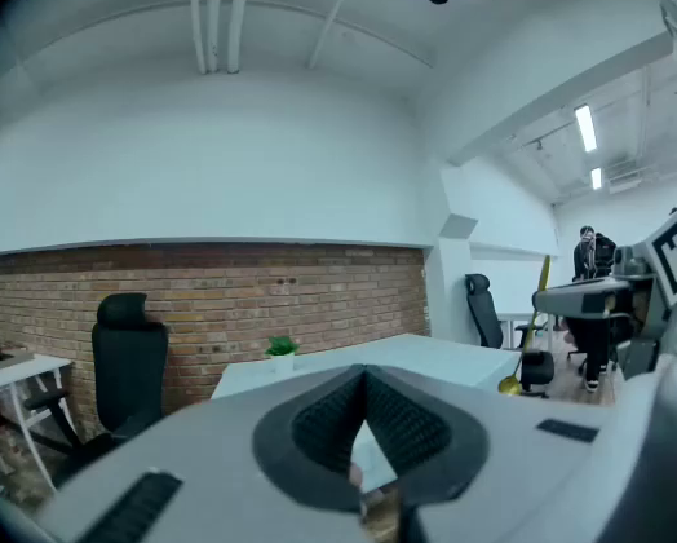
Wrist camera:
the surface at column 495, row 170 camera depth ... 2.27 meters
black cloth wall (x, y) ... no black cloth wall visible
